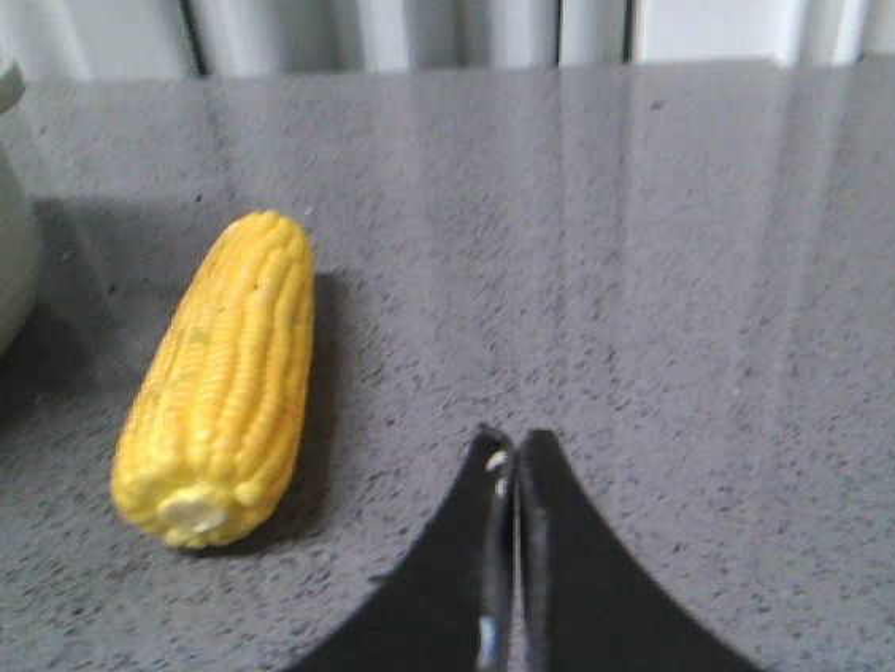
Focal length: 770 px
would the corn be more than 3 cm across
Write 1 for yes and 0 for no. 1
